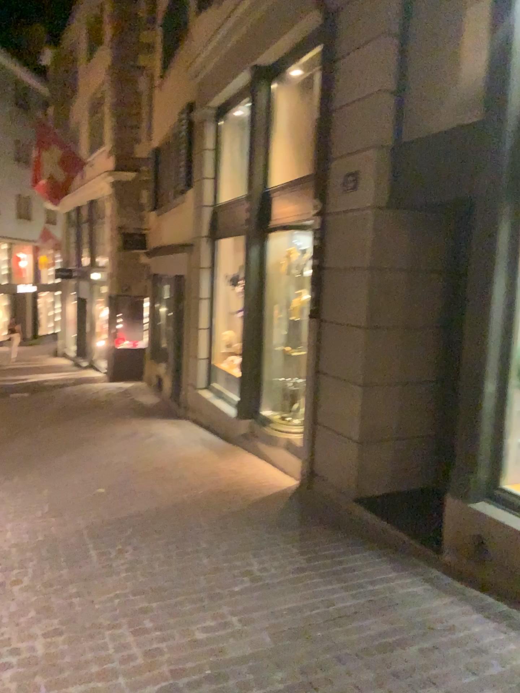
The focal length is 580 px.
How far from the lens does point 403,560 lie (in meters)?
3.78

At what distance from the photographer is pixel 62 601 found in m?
3.19

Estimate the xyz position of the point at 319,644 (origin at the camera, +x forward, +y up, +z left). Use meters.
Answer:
(2.80, -1.48, -0.29)

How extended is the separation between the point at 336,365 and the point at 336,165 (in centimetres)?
167

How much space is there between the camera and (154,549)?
390 centimetres

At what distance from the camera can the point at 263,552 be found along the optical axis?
3.88m

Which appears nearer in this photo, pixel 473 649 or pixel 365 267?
pixel 473 649

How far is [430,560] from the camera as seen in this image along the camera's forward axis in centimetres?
377

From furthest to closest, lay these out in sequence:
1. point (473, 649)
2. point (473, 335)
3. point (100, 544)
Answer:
point (100, 544) → point (473, 335) → point (473, 649)

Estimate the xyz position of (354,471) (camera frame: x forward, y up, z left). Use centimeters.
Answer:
(483, -111, -80)

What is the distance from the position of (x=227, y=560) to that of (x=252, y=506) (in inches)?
41.6

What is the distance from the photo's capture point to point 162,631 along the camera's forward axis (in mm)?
2914

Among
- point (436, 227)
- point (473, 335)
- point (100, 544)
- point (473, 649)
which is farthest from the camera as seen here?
point (436, 227)

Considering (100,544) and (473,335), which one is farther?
(100,544)

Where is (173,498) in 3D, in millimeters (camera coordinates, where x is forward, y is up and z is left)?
(4961, -1371, 737)

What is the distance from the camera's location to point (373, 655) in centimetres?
271

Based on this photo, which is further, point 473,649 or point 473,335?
point 473,335

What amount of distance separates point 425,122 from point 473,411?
7.01 ft

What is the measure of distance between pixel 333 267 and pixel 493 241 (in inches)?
62.7

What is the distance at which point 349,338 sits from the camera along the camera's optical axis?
4789 mm

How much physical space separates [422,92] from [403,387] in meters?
2.33

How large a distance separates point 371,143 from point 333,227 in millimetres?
723

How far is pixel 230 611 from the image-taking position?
310 centimetres
